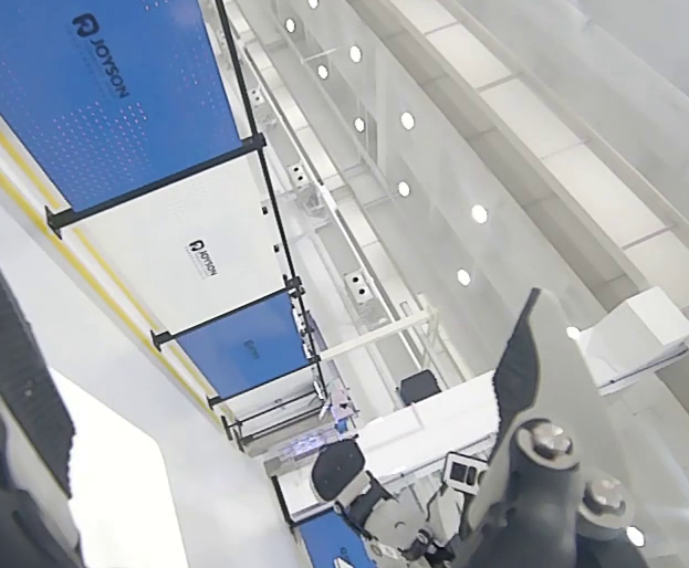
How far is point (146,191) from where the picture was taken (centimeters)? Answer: Around 255.3 centimeters
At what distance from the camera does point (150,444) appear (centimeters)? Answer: Around 84.2 centimeters
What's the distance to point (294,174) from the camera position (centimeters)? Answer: Around 641.0 centimeters
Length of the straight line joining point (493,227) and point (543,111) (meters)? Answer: Around 1.291 meters
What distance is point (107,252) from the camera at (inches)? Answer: Around 109.8 inches
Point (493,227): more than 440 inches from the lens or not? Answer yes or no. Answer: No
